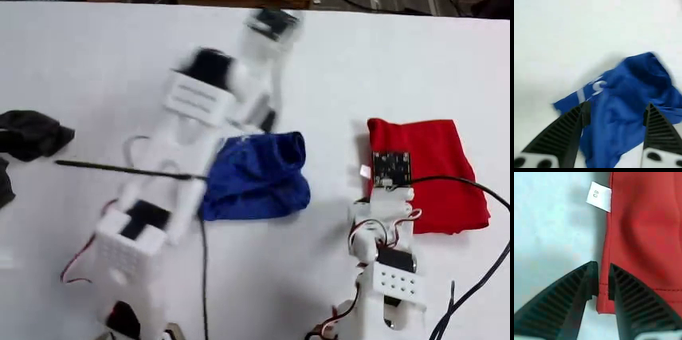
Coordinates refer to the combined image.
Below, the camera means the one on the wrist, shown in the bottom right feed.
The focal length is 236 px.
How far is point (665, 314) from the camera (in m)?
0.091
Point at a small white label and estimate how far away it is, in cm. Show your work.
Location: (598, 196)
Endpoints: (588, 192), (610, 200)
Apparent span = √((610 - 588)² + (200 - 192)²) = 23 px
Physical span ≈ 1.5 cm
Depth = focal length · physical span / apparent span = 236 · 1.5 / 23 = 15.4 cm
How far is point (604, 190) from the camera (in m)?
0.151
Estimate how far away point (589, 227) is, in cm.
16.2
